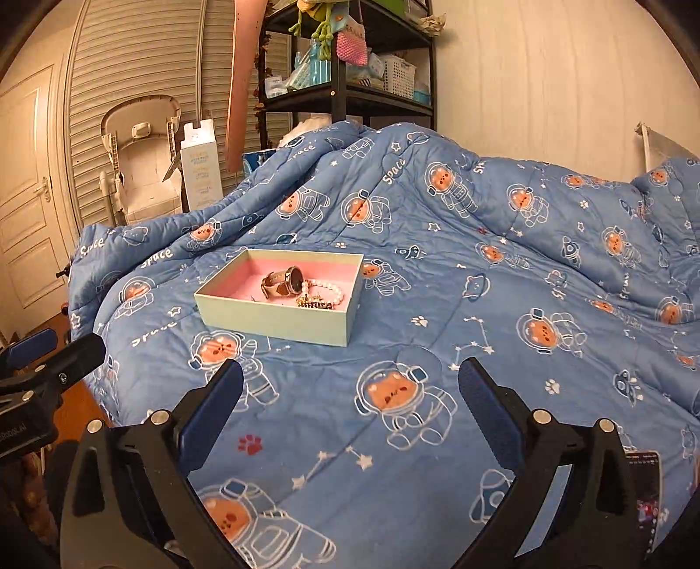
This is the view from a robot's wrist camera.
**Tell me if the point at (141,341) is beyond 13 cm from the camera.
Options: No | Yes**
Yes

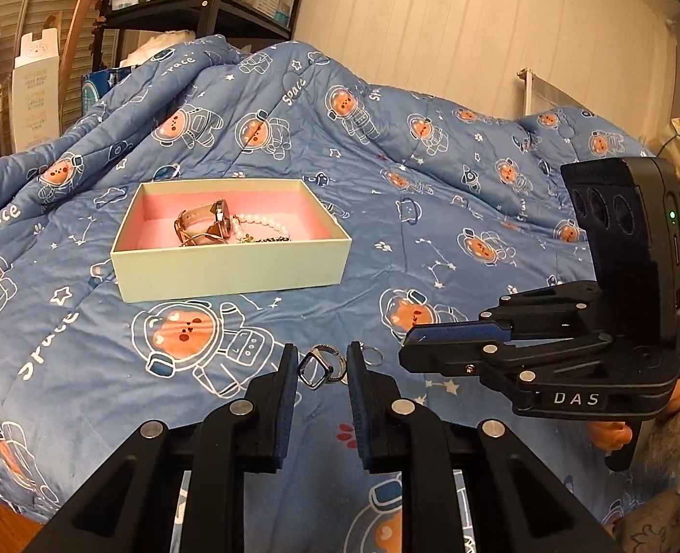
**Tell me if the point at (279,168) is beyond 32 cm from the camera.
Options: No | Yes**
Yes

